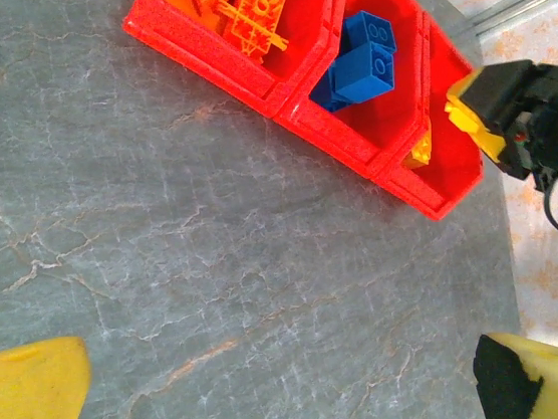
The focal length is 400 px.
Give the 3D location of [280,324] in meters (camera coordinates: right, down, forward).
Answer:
(0.001, 0.089, 0.305)

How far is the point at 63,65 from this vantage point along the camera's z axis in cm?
23.4

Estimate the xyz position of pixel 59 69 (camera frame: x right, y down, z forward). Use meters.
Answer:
(-0.131, -0.083, 0.232)

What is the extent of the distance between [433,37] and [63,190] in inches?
15.08

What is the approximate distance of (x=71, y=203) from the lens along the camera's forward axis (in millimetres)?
223

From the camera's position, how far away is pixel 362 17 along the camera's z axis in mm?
358

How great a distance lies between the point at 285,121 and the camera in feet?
0.999

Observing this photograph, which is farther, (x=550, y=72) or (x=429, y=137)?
(x=429, y=137)

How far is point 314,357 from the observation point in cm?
32.1

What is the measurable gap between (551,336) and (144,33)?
71.0 cm

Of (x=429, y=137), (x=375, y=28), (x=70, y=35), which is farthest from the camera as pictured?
(x=429, y=137)

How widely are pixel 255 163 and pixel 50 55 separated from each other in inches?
6.14

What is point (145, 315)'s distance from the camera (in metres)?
0.239

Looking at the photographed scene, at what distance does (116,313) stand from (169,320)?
33 mm

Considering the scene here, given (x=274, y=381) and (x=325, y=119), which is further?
(x=325, y=119)

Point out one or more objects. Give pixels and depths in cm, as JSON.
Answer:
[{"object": "bins", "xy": [259, 77], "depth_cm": 28.0}]

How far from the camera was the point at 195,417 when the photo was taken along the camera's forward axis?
24.8 cm

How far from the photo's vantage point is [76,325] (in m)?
0.214
